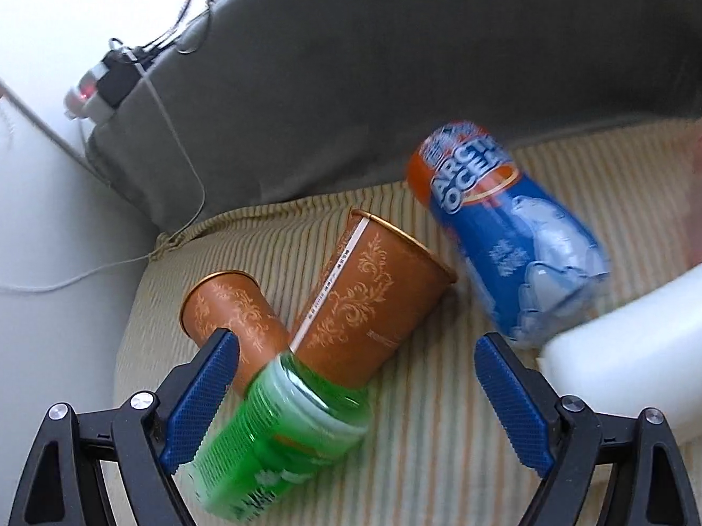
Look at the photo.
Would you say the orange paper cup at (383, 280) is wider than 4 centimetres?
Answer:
Yes.
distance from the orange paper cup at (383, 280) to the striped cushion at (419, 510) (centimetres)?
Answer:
13
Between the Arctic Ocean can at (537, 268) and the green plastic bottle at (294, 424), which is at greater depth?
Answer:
green plastic bottle
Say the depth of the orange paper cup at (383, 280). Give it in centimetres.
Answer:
16
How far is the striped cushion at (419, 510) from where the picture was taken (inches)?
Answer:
5
